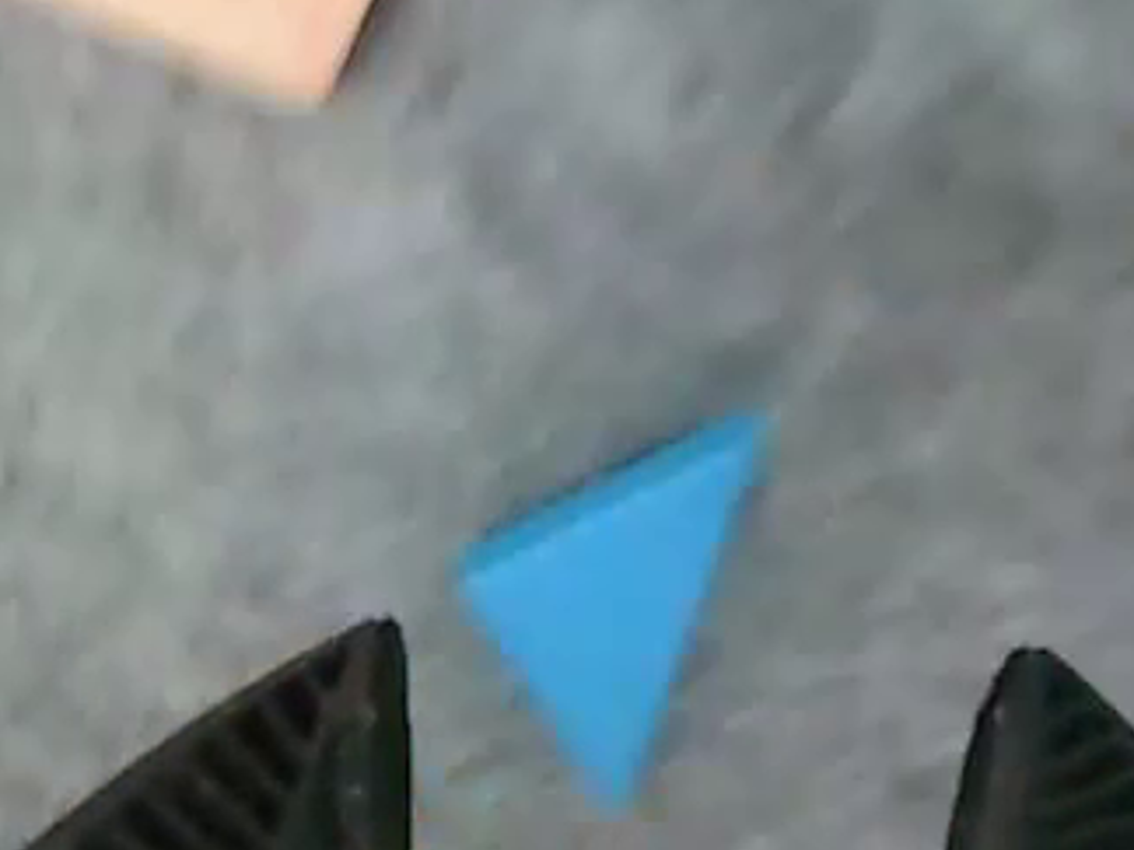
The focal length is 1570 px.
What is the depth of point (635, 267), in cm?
15.8
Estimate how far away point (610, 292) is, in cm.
15.9
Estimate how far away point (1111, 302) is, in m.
0.159
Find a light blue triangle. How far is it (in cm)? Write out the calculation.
Position in the image: (589, 589)
Edges: (486, 539), (693, 615)
Span in pixels = √((693 - 486)² + (615 - 539)²) = 221 px
Physical span ≈ 2.3 cm
Depth = focal length · physical span / span in pixels = 1570 · 2.3 / 221 = 16.3 cm
